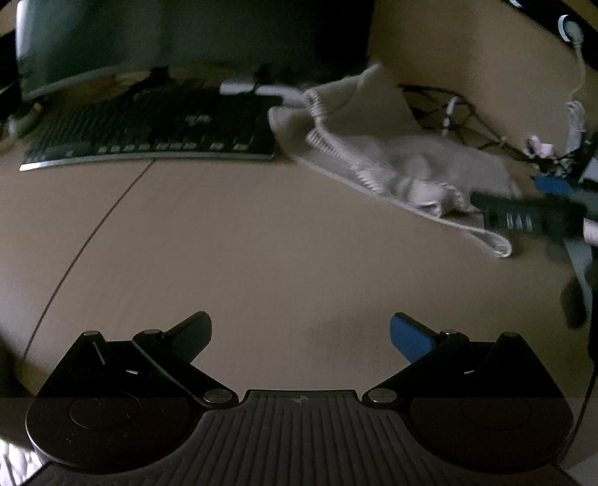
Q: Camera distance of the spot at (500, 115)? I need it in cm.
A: 38.6 cm
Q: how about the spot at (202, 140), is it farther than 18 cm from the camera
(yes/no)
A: Yes
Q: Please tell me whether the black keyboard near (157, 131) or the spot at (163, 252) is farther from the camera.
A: The black keyboard near (157, 131)
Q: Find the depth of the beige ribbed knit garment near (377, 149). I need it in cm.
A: 28.3 cm
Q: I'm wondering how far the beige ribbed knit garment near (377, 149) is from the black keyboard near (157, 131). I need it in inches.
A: 9.7 in
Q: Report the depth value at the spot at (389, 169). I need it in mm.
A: 269 mm
